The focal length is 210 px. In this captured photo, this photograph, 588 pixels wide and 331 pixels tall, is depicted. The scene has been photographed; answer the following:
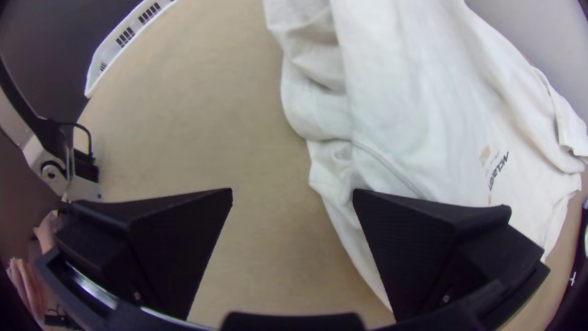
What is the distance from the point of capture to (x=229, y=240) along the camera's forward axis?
0.169m

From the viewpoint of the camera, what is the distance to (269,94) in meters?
0.214

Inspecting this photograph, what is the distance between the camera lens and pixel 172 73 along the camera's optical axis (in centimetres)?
26.7

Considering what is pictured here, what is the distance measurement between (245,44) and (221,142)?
138 mm

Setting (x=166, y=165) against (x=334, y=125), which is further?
(x=166, y=165)

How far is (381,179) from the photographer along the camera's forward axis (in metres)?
0.106

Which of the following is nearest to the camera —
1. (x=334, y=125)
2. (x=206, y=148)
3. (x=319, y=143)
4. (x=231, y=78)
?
(x=334, y=125)

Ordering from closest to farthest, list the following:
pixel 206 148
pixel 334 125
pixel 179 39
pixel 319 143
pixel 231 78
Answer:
pixel 334 125 < pixel 319 143 < pixel 206 148 < pixel 231 78 < pixel 179 39

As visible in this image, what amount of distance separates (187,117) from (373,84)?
20.7 centimetres

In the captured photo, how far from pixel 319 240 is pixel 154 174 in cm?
19.8

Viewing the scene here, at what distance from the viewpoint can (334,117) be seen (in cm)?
14.1

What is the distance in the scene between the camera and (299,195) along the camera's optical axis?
0.568 feet

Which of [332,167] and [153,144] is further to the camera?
[153,144]

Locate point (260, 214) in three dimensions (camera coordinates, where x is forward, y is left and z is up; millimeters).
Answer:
(173, 30, -64)

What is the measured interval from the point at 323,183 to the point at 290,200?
4.2 cm

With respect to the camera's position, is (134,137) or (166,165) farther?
(134,137)

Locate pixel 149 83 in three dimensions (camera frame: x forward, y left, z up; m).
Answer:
(0.274, 0.237, 0.093)

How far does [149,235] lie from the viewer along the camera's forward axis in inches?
1.84

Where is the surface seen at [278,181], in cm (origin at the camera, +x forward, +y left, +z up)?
(18.1, 1.4, -3.6)

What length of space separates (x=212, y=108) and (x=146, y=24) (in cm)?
39.1

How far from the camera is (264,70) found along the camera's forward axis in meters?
0.229

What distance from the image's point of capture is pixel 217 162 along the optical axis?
19.8 centimetres

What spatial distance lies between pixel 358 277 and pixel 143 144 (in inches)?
11.44
